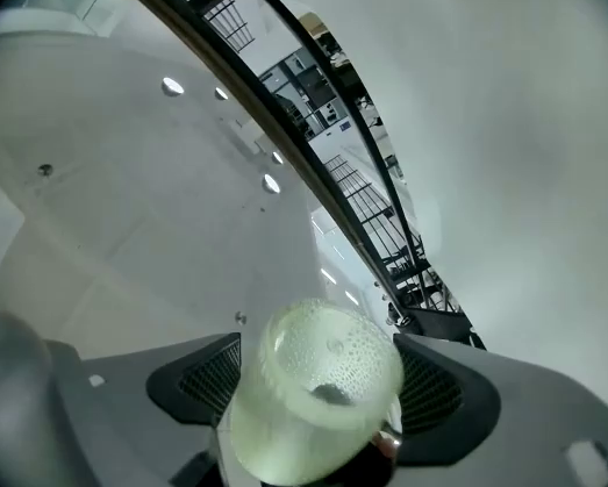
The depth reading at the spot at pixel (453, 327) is 88.1 centimetres.
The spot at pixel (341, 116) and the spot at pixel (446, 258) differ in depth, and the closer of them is the spot at pixel (446, 258).
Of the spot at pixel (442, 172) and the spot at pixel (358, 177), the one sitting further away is the spot at pixel (358, 177).
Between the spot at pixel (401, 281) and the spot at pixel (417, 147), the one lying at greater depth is the spot at pixel (401, 281).
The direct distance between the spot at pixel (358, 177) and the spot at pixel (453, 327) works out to 475.1 centimetres.
